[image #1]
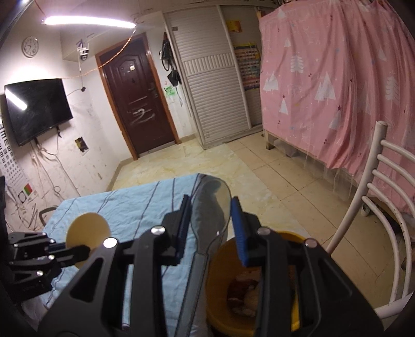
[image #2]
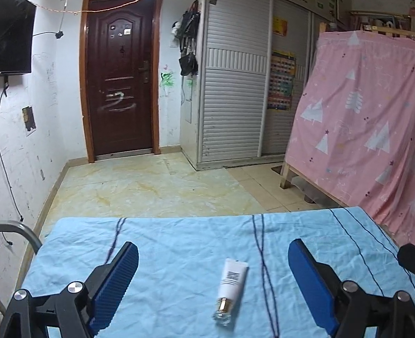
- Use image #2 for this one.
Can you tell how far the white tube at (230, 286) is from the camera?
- approx. 20 centimetres
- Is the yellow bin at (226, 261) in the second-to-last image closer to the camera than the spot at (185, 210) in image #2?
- yes
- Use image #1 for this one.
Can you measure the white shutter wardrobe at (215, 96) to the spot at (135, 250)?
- approx. 207 centimetres
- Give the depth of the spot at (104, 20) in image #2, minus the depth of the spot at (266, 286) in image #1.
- 169 centimetres
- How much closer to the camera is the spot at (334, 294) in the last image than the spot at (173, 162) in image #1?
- 210 centimetres
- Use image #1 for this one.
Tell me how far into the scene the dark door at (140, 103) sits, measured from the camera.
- approx. 229 centimetres
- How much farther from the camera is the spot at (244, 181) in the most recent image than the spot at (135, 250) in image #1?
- 196 centimetres
